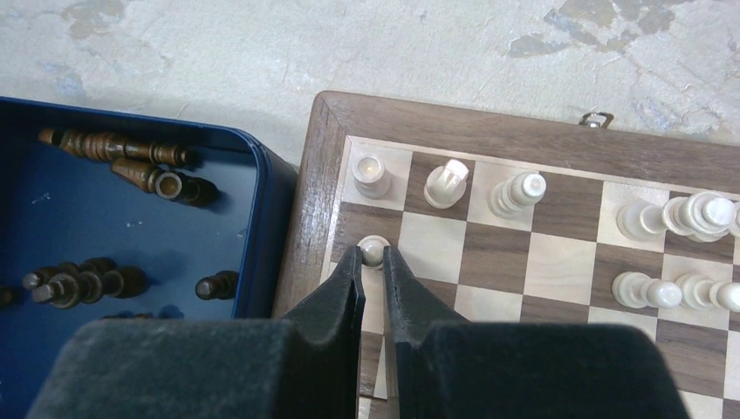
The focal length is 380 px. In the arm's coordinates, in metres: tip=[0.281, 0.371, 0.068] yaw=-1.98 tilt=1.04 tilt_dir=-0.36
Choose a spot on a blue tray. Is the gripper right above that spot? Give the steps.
Blue tray: pixel (78, 216)
Where the gripper would land: (382, 258)
Offset right in the picture ~ -0.176 m
Offset up in the picture ~ 0.024 m
Picture right, in the arm's axes = (cos(yaw), sin(yaw)) = (cos(-1.98), sin(-1.98)) = (-0.398, -0.917)
Picture up, in the arm's axes = (-sin(yaw), cos(yaw)) = (0.917, -0.398)
Move = offset right * picture right + offset up * picture up = -0.176 * (-0.398, -0.917) + 0.024 * (0.917, -0.398) = (0.092, 0.152) m
Target = tip + move = (0.281, 0.371) + (0.092, 0.152) = (0.373, 0.523) m
Distance to move = sqrt(0.092**2 + 0.152**2) = 0.178 m
Lined up (within 0.02 m)? 0.178 >= 0.02, so no
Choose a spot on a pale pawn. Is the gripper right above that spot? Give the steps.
Pale pawn: pixel (640, 291)
Where the gripper would land: (382, 258)
Offset right in the picture ~ 0.111 m
Offset up in the picture ~ -0.016 m
Picture right, in the arm's axes = (cos(yaw), sin(yaw)) = (cos(-1.98), sin(-1.98)) = (-0.398, -0.917)
Picture up, in the arm's axes = (-sin(yaw), cos(yaw)) = (0.917, -0.398)
Move = offset right * picture right + offset up * picture up = 0.111 * (-0.398, -0.917) + (-0.016) * (0.917, -0.398) = (-0.059, -0.095) m
Target = tip + move = (0.281, 0.371) + (-0.059, -0.095) = (0.222, 0.276) m
Distance to move = sqrt((-0.059)**2 + (-0.095)**2) = 0.112 m
Lined up (within 0.02 m)? 0.112 >= 0.02, so no
